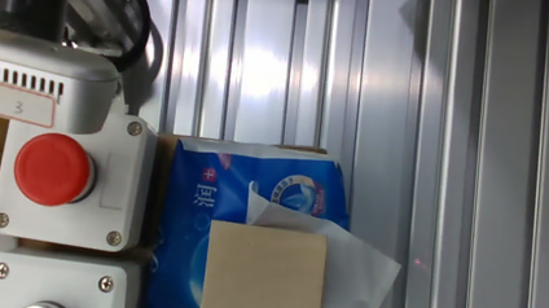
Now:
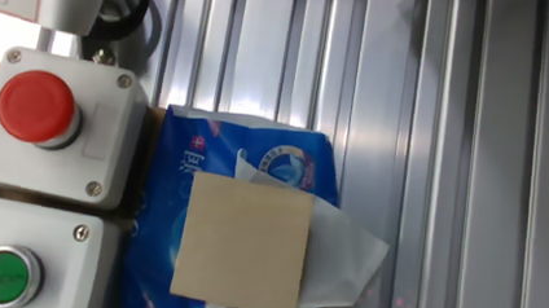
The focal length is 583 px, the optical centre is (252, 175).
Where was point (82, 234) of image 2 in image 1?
[107, 285]
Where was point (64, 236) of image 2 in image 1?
[90, 288]
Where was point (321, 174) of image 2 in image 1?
[331, 198]
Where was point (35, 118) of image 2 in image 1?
[53, 183]
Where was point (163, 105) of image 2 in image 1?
[171, 129]
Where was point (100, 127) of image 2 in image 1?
[115, 176]
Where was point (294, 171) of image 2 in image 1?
[305, 199]
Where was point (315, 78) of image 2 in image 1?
[319, 91]
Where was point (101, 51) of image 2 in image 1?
hidden
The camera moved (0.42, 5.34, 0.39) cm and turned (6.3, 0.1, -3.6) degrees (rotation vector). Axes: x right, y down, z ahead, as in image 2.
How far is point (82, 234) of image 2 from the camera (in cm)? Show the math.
In image 1: (107, 285)
Lens distortion: small
Without the rotation = (107, 285) rotated by (-6.3, -0.1, 3.6) degrees = (93, 343)
Disparity in y = 343 − 234 = 109 px
Pixels from centre = 343 − 175 = 168 px
Depth = (focal length × move down − pixels from centre × move ahead) / disparity = (583 × 5.34 − 168 × 0.39) / 109 = (3113.22 − 65.52) / 109 = 3047.7 / 109 = 28.0 cm
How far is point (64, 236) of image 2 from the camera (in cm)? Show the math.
In image 1: (90, 288)
Lens distortion: small
Without the rotation = (90, 288) rotated by (-6.3, -0.1, 3.6) degrees = (75, 345)
Disparity in y = 345 − 236 = 109 px
Pixels from centre = 345 − 175 = 170 px
Depth = (focal length × move down − pixels from centre × move ahead) / disparity = (583 × 5.34 − 170 × 0.39) / 109 = (3113.22 − 66.3) / 109 = 3046.92 / 109 = 28.0 cm
